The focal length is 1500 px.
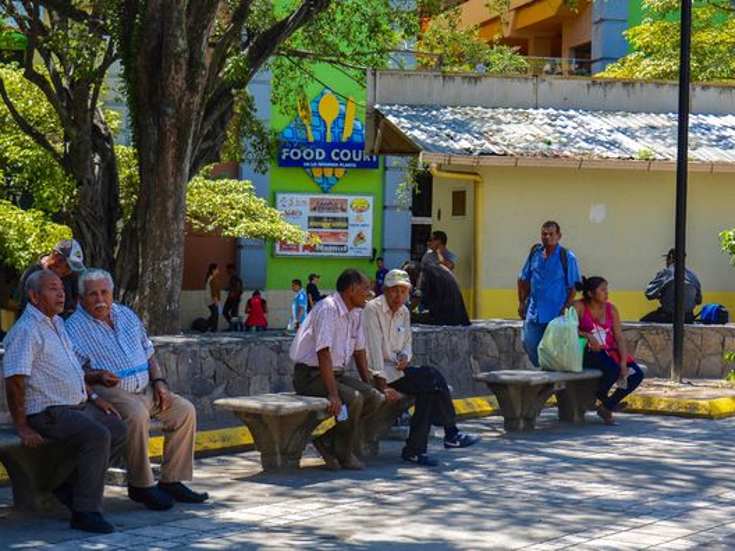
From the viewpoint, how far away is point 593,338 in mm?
13500

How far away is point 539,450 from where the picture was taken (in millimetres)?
11680

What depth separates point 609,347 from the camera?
13.6 metres

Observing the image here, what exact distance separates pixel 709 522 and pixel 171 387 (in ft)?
17.2

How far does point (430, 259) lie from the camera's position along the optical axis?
1595cm

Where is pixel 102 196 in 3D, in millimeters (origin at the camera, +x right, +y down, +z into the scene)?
(-3130, -928, 17773)

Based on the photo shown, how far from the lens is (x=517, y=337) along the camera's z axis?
16091mm

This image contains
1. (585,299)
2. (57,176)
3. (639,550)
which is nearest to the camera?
(639,550)

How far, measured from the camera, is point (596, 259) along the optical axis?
21025mm

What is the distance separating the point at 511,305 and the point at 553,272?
21.7 ft

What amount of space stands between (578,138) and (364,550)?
1378cm

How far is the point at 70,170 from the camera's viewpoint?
58.9ft

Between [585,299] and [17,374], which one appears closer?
[17,374]

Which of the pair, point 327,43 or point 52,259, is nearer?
point 52,259

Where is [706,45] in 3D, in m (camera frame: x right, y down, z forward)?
(6.60, -4.48, 29.16)

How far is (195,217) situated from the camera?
90.4ft

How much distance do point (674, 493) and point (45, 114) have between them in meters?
15.7

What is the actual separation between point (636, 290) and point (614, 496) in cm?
1211

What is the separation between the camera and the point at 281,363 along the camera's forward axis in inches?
527

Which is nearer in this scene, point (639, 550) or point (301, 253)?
point (639, 550)

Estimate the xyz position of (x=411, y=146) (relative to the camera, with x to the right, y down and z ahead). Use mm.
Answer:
(619, -1819, 21213)

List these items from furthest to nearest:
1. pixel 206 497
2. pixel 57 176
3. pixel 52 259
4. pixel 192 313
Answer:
pixel 192 313 → pixel 57 176 → pixel 52 259 → pixel 206 497

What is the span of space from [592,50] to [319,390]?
27.4 metres
